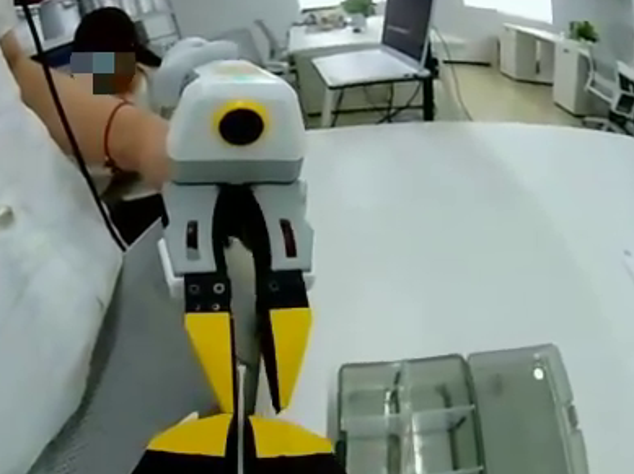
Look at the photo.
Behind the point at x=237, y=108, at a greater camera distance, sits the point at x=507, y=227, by thirty-two centimetres.
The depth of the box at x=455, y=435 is twenty-six centimetres.
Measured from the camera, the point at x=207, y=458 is seven centimetres away.
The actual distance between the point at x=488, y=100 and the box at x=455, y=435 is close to three hundred sixty-five centimetres.
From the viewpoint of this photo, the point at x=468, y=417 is twenty-five centimetres away.
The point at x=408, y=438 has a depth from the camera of twenty-seven centimetres.
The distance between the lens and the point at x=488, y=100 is three hundred eight centimetres.
